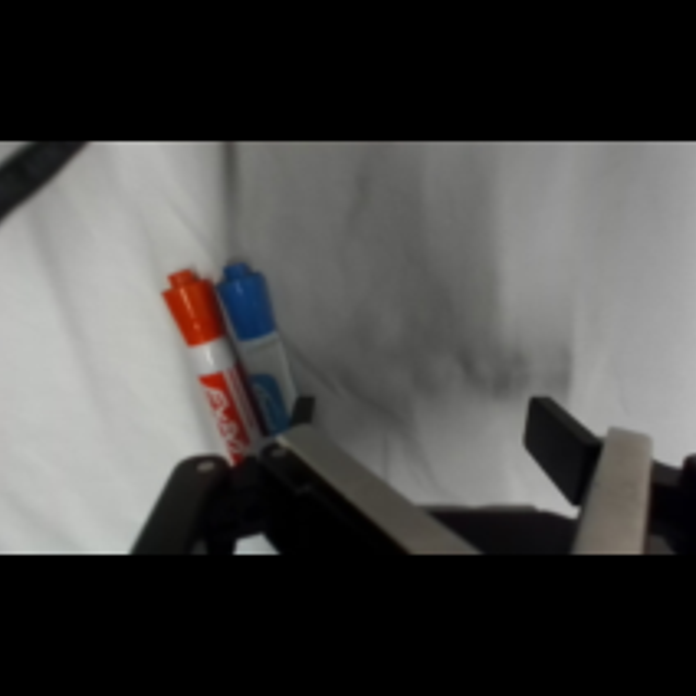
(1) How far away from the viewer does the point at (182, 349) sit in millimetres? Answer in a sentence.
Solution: The camera depth at the point at (182, 349) is 171 millimeters.
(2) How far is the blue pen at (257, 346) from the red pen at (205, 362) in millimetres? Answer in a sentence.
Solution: As the crow flies, the blue pen at (257, 346) to the red pen at (205, 362) is 22 millimeters.
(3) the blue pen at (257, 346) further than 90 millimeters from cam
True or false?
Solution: True
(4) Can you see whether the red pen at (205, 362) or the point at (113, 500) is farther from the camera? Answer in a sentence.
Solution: Comparing the point at (113, 500) and the red pen at (205, 362), the more distant object is the point at (113, 500).
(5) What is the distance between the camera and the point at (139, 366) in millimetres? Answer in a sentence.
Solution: The picture puts the point at (139, 366) at a depth of 172 millimeters.
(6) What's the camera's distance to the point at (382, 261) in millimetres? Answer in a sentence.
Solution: The camera sees the point at (382, 261) at a depth of 165 millimeters.
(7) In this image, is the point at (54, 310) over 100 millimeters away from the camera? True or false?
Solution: True
